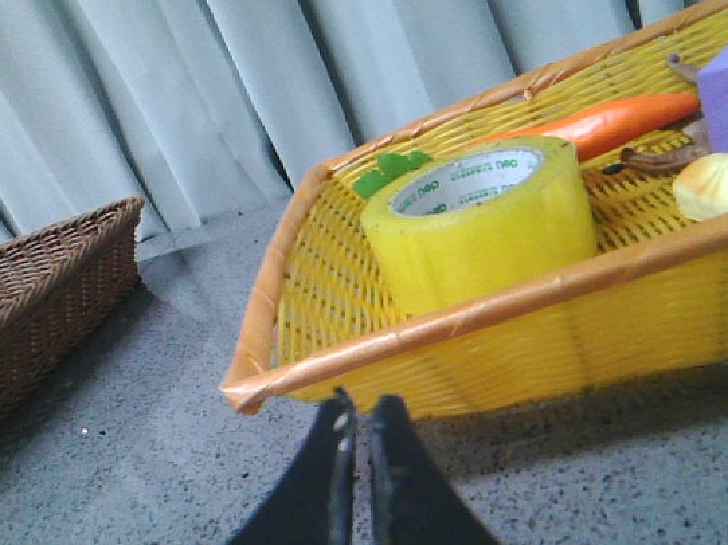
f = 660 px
Point x=333, y=371 sits 20 centimeters from the camera.
Comparing how far point x=55, y=368 and point x=118, y=419 are from the camera, the nearer is point x=118, y=419.
The camera depth at point x=650, y=501 is 20 centimeters.
The distance between the camera and point x=223, y=24 comes out to 59 centimeters.
Point x=55, y=368 and point x=223, y=24 sit about 33 centimeters from each other.
Point x=6, y=406 has a depth from the camera of 42 centimeters.
